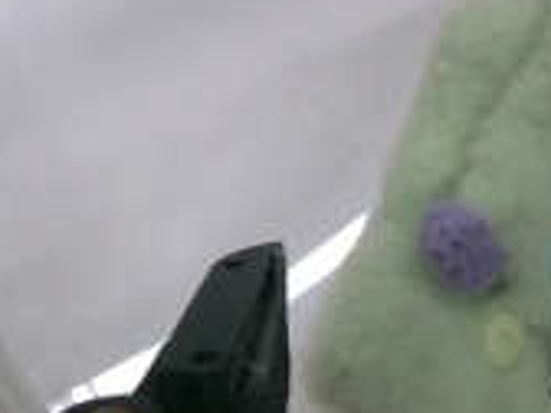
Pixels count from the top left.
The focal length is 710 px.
Now find how far pixel (116, 60) is from pixel (467, 280).
[A] 4.9 inches
[B] 2.3 inches
A

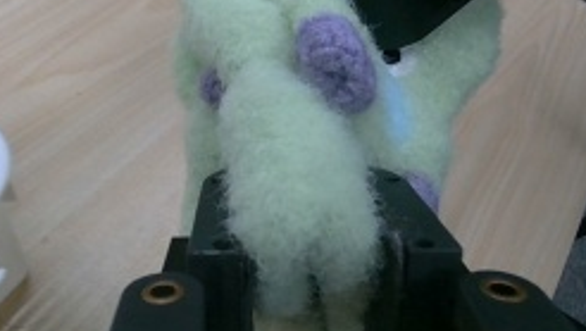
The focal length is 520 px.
Now find how far pixel (51, 63) is from pixel (525, 241).
[A] 71.5 inches
[B] 19.2 inches
[C] 9.9 inches
[D] 37.0 inches
C

